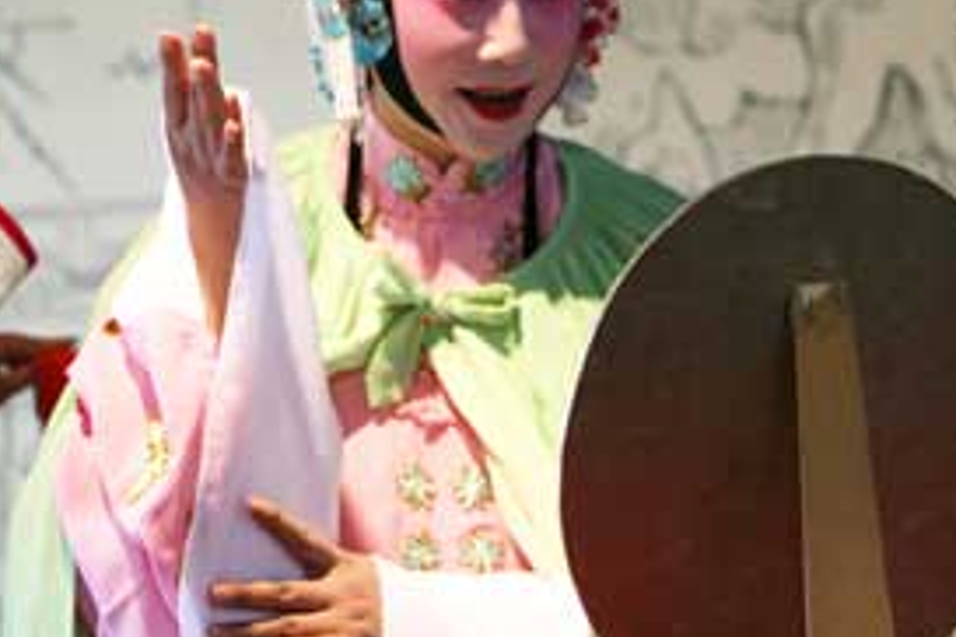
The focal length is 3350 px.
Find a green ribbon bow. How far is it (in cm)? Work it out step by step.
Pixel: (421, 330)
Opposite edges: (330, 358), (516, 299)
Apparent size = sqrt((516 - 330)^2 + (358 - 299)^2) = 195 px
Physical size: about 12.7 cm
Depth = focal length * physical size / apparent size = 3350 * 12.7 / 195 = 218.2 cm
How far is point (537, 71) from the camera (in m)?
2.168
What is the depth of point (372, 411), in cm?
217.3
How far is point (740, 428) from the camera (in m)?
1.892
